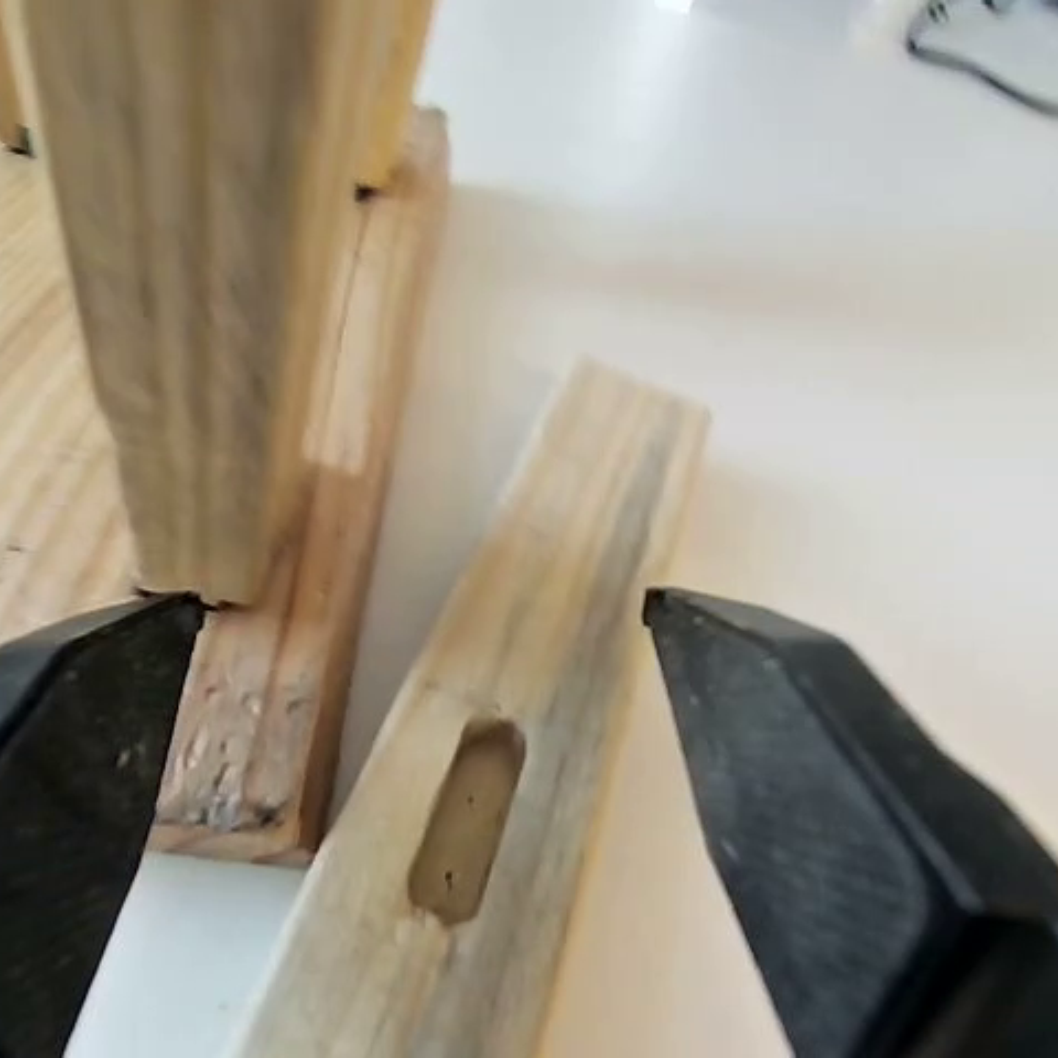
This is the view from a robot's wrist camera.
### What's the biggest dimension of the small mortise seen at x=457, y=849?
29 millimetres

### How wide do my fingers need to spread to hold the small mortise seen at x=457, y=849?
10 millimetres

